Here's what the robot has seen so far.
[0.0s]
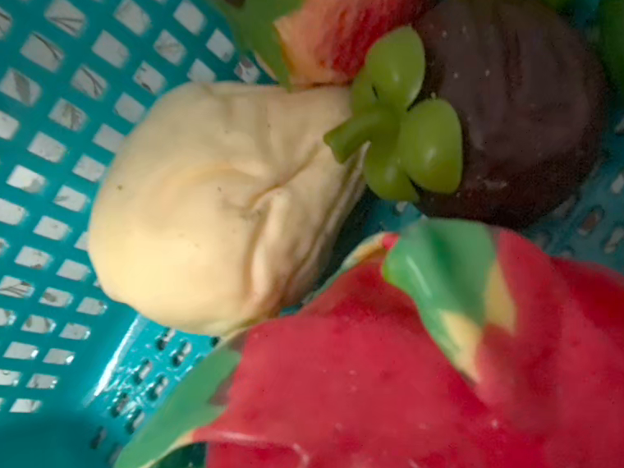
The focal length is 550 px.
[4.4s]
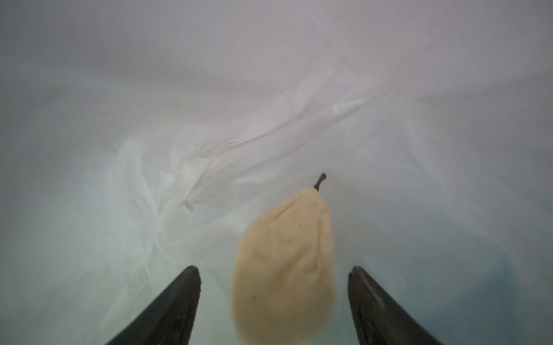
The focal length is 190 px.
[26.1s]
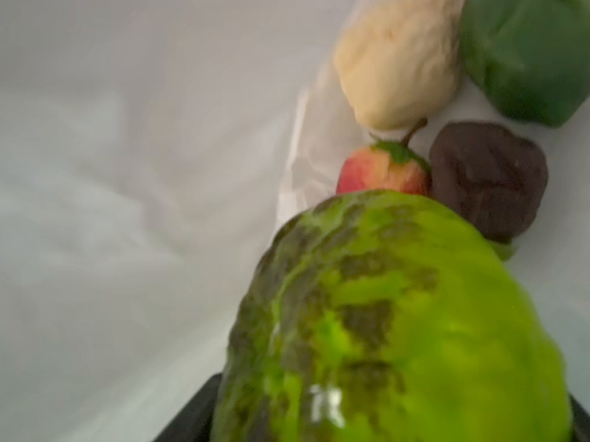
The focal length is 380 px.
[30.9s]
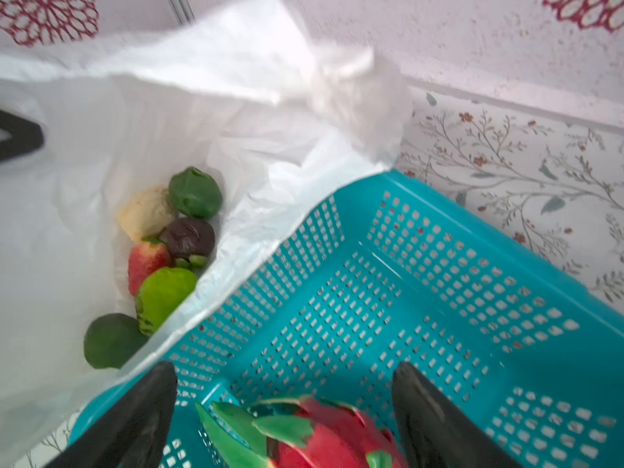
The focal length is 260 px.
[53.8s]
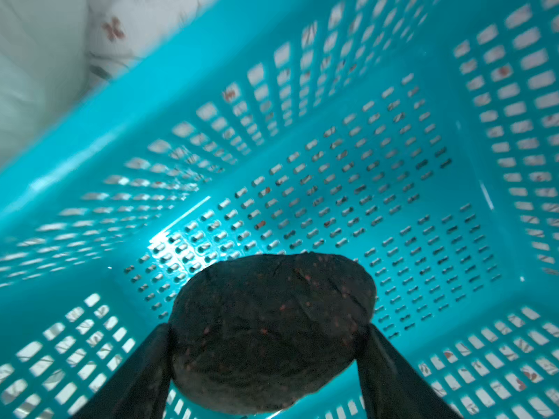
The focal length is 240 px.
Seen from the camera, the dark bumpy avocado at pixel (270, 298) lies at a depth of 8 centimeters.
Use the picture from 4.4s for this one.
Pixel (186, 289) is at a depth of 8 centimeters.
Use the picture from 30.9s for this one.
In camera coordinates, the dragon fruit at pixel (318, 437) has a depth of 19 centimeters.
